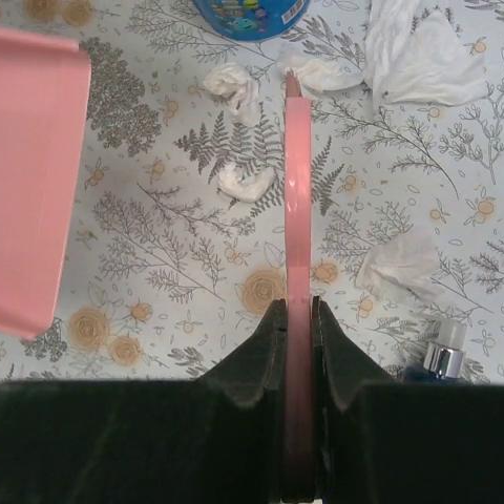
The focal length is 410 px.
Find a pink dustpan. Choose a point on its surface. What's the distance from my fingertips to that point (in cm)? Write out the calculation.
Where the fingertips would meet: at (302, 309), depth ≈ 14.9 cm
Pink dustpan: at (28, 78), depth ≈ 20.4 cm
Ahead = object depth - fingertip depth = 20.4 - 14.9 = 5.5 cm
Right of the fingertips ≈ -13.7 cm
Down from the fingertips ≈ -10.8 cm
Distance = sqrt(ahead^2 + right^2 + down^2) = sqrt(5.5^2 + (-13.7)^2 + (-10.8)^2) = 18.3 cm
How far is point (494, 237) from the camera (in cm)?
34.6
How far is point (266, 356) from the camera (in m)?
0.09
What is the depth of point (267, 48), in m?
0.38
